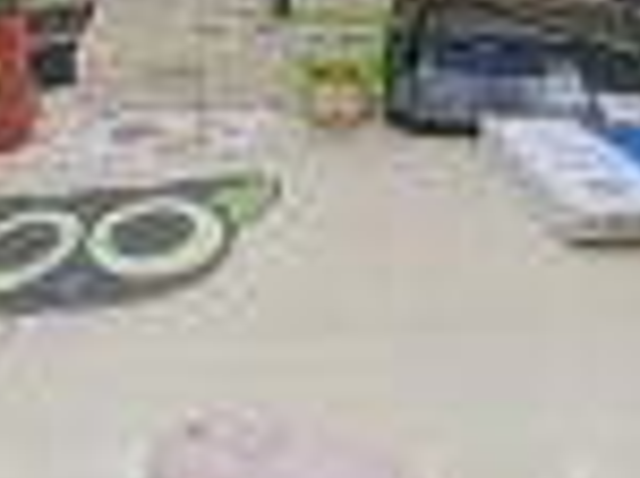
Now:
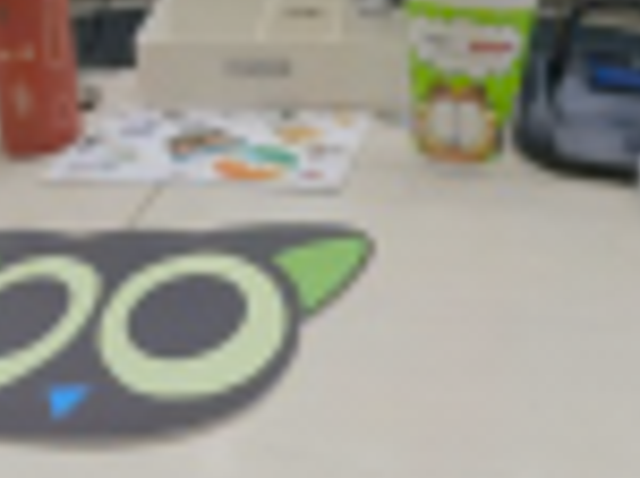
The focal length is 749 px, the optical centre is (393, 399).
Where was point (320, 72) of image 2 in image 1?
[225, 75]
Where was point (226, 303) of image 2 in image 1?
[178, 224]
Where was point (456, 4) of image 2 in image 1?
[330, 9]
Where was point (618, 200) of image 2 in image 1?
[465, 148]
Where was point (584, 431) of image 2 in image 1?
[440, 275]
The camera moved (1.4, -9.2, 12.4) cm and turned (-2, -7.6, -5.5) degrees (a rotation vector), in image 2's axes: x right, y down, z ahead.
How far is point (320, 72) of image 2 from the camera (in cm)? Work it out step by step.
In image 1: (225, 75)
Lens distortion: too large to triangulate
Estimated depth ≈ 53.0 cm
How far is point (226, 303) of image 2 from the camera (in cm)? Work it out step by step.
In image 1: (178, 224)
Lens distortion: too large to triangulate
Estimated depth ≈ 34.0 cm
